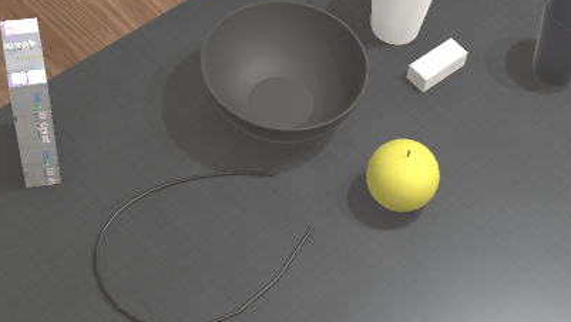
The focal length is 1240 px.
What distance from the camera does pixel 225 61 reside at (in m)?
1.47

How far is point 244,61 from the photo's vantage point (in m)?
1.49

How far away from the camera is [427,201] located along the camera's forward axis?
4.488 ft

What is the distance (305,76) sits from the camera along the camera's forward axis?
149.3cm

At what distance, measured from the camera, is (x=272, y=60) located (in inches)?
58.94

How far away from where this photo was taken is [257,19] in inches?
58.11
